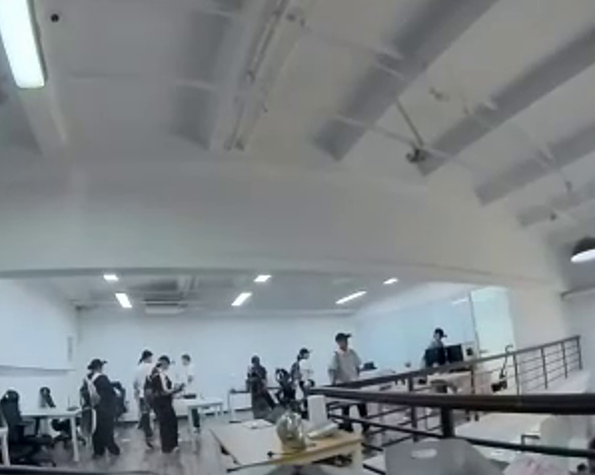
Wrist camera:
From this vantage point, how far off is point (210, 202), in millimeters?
Around 2783 mm.
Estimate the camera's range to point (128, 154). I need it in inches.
I'd estimate 103.6 in.
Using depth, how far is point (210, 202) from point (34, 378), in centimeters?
471.5 cm or so.
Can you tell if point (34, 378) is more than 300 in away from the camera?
no
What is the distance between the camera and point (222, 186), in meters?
Roughly 2.898 m from the viewpoint.
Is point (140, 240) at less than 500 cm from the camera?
yes
